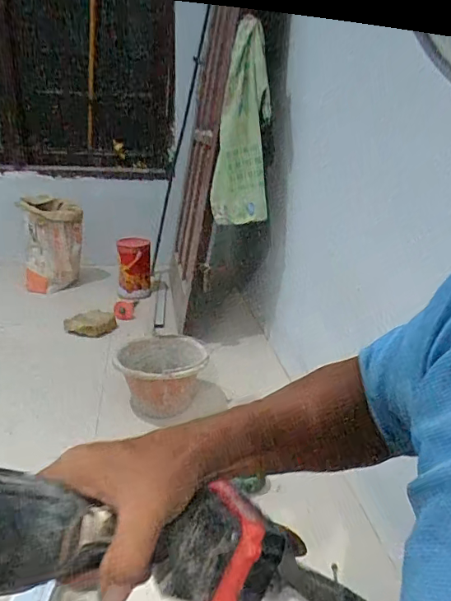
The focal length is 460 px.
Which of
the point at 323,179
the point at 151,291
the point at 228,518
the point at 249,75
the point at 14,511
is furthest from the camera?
the point at 151,291

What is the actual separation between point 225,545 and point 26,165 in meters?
2.218

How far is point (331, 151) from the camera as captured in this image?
4.705 ft

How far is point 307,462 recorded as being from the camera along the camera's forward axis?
0.425 metres

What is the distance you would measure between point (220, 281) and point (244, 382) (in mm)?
396

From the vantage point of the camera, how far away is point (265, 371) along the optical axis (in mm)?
1749

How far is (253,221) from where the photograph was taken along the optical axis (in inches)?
59.01

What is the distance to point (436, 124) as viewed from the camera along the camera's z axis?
1575 millimetres

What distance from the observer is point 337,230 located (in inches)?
63.59

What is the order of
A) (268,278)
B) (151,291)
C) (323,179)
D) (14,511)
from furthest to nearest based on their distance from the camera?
(151,291) > (268,278) > (323,179) > (14,511)

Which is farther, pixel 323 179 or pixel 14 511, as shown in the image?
pixel 323 179

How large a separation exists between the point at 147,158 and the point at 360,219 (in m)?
1.274

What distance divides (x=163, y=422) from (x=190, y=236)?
2.512ft

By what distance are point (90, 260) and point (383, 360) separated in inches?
78.89

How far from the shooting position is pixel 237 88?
4.264 ft

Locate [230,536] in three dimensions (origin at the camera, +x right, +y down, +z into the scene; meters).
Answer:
(0.003, 0.180, 0.352)

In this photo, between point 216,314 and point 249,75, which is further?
point 216,314

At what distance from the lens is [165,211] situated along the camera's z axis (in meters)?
2.324

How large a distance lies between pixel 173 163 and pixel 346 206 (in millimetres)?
941

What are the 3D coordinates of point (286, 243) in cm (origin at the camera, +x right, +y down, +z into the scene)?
(20.8, -19.4, 156.5)

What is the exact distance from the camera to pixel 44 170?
7.120ft

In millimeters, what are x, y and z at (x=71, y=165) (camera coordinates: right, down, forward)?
(-726, -637, 2168)

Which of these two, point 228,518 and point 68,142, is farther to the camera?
point 68,142
